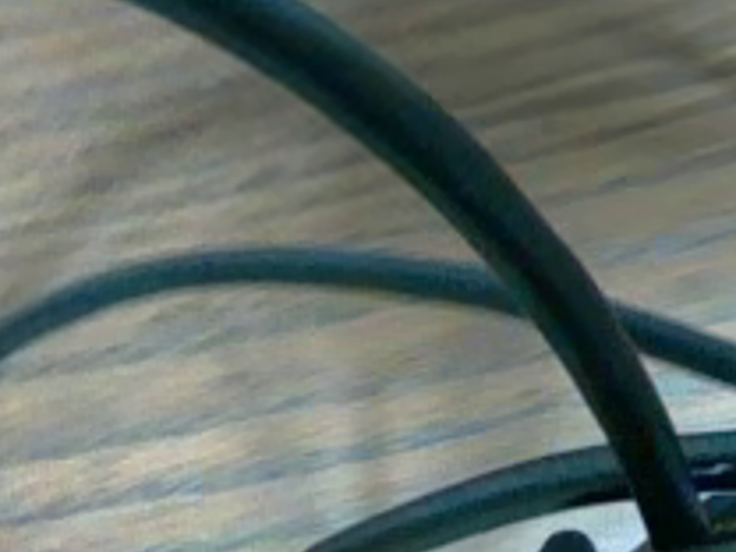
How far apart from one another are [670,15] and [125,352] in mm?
102

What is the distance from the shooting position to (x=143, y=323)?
197 mm

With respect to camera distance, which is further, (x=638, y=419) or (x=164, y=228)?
(x=164, y=228)

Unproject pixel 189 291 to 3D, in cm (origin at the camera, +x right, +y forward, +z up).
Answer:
(-2.7, 19.6, -0.2)

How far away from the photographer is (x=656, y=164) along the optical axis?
0.181 m

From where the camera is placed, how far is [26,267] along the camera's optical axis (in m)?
0.201

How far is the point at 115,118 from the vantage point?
0.199 metres

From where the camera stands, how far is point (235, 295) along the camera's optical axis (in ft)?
0.638

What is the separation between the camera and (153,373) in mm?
197

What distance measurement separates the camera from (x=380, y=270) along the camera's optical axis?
19.0 centimetres

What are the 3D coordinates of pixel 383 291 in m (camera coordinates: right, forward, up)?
(0.003, 0.190, -0.002)

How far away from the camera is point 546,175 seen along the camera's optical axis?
18.5 cm

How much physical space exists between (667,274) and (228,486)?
7.7cm

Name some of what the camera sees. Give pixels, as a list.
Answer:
- cables (479, 192)

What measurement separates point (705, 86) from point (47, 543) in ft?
0.414

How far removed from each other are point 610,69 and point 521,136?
18 mm
